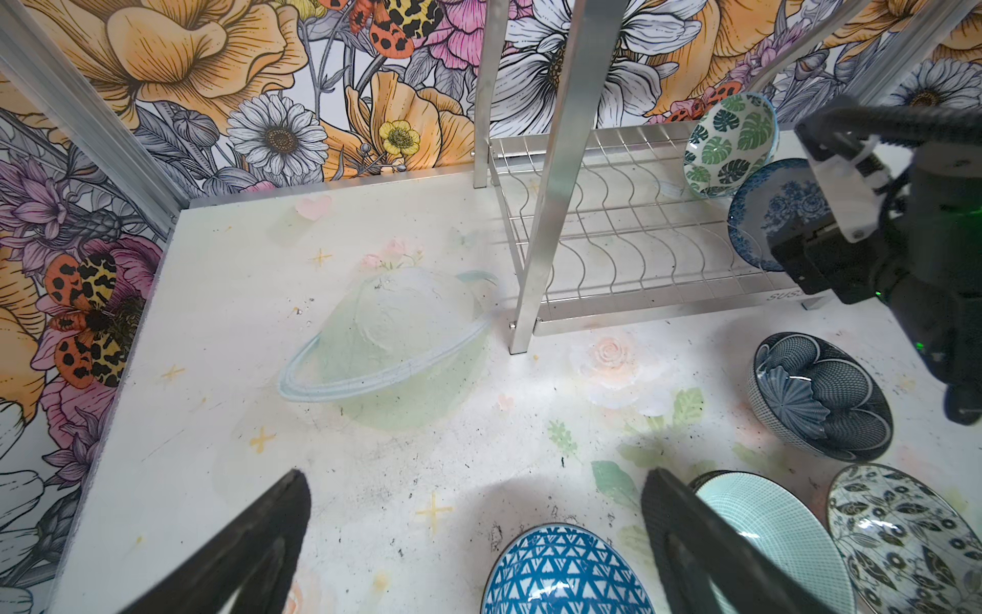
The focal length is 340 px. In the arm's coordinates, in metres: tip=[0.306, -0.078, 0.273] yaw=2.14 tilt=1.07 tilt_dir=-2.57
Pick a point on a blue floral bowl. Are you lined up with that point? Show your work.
Blue floral bowl: at (816, 397)
Going straight down, the gripper lands at: (474, 533)
Gap right in the image ≈ 0.357 m
Gap up in the image ≈ 0.107 m
Image right, in the arm's axes = (cos(yaw), sin(yaw)) = (cos(2.14), sin(2.14)) = (-0.539, 0.842)
Image up, in the arm's axes = (-sin(yaw), cos(yaw)) = (-0.842, -0.539)
Move = gap right × image right + gap up × image up = 0.357 × (-0.539, 0.842) + 0.107 × (-0.842, -0.539) = (-0.283, 0.243) m
New position = tip + move = (0.306, -0.078) + (-0.283, 0.243) = (0.023, 0.165) m
Length of the move = √((-0.283)² + 0.243²) = 0.373 m
Lined up (within 0.02 m)? 0.373 ≥ 0.02, so no
